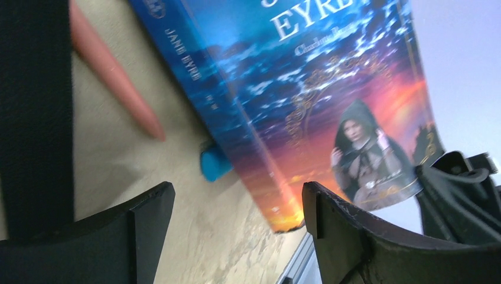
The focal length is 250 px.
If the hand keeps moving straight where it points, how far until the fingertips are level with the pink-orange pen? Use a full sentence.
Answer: Along where the gripper points, the separation between its tips and the pink-orange pen is 4 centimeters.
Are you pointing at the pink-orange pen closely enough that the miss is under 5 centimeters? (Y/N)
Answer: N.
